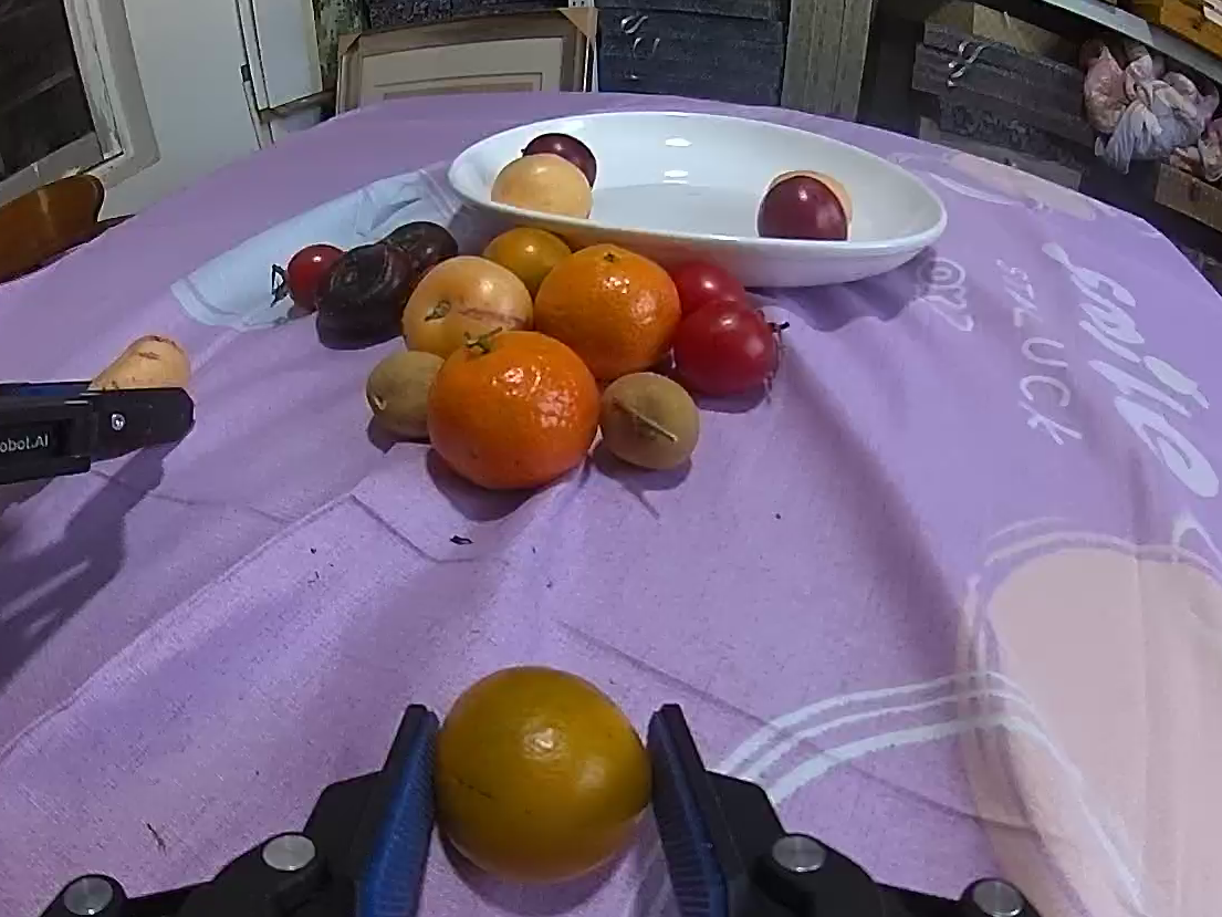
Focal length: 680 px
With y measured upward from the image's bottom edge, is the y of the large orange seen at [510, 406] less than the y of the orange fruit seen at [541, 770]?
A) no
B) yes
-> A
In a left-to-right mirrored copy of this picture, which half holds the part of the purple cloth seen at [1033, 591]: right or left?
A) right
B) left
-> B
